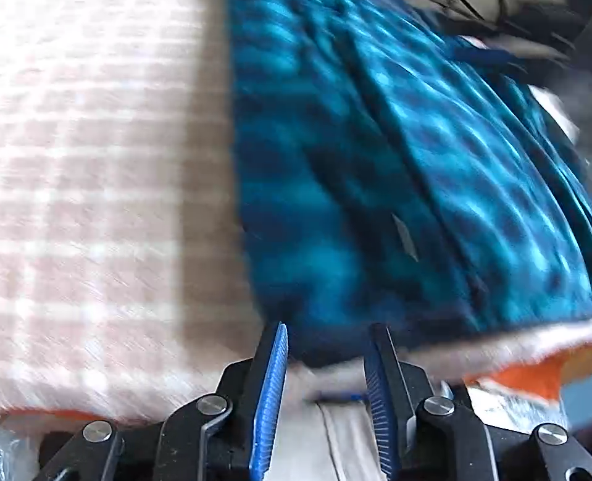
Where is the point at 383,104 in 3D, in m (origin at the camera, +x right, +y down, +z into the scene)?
(0.078, -0.124, 0.327)

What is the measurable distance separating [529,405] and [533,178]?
17.81 inches

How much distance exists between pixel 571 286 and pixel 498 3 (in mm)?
1261

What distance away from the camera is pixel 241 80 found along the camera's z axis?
0.301 m

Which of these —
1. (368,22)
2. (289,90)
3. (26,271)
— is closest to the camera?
(26,271)

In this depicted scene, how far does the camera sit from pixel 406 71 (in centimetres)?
38.9

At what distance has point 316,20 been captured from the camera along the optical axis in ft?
1.286

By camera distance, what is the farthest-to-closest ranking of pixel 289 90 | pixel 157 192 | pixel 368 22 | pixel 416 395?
pixel 368 22
pixel 289 90
pixel 157 192
pixel 416 395

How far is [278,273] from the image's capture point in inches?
8.50

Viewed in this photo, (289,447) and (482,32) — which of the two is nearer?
(482,32)

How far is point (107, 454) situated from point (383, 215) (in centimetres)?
23.1

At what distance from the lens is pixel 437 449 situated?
0.066 meters

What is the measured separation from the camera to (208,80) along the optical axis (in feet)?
1.029

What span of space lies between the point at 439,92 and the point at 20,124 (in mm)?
424

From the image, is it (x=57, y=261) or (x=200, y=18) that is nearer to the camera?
(x=57, y=261)

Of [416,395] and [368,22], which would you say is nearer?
[416,395]

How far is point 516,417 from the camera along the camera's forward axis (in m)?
0.538

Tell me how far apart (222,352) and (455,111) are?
0.350 metres

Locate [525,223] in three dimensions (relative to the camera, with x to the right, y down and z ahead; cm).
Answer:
(21.6, -1.7, 31.4)

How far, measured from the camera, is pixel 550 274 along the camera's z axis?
11.49 inches

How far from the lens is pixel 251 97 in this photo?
29.1 cm

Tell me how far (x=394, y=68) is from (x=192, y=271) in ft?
1.038

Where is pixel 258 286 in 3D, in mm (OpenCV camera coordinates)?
(-21, 26, 211)
